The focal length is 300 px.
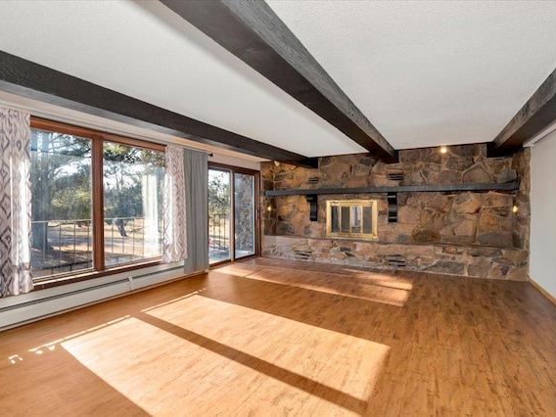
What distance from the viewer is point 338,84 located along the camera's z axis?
2.63 m

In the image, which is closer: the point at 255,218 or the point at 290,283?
the point at 290,283

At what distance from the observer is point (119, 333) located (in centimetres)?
301

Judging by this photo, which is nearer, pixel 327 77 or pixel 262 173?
pixel 327 77

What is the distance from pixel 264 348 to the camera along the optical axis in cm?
272

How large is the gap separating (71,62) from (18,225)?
2041mm

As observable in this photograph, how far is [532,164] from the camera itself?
479cm

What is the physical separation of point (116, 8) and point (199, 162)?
3981 mm

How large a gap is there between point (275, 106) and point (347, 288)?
2.95 meters

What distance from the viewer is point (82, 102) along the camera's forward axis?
2.40 meters

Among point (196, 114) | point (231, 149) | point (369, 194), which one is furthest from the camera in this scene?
point (369, 194)

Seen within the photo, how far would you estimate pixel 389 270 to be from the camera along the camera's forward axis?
581 centimetres

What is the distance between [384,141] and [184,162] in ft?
10.9

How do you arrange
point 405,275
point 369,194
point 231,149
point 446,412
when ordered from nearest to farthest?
point 446,412
point 231,149
point 405,275
point 369,194

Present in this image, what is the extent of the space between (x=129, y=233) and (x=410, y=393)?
4100 mm

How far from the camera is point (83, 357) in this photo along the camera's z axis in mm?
2539

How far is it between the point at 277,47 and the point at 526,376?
9.49 ft

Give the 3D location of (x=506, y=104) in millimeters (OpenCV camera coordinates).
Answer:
(2369, -1083, 3201)

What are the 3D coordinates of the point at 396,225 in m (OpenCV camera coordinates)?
(2.45, 0.35, 6.31)

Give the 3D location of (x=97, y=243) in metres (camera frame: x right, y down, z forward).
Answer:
(-2.46, 0.47, 4.04)

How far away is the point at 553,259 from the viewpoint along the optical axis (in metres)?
4.01

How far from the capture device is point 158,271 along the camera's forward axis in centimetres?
481
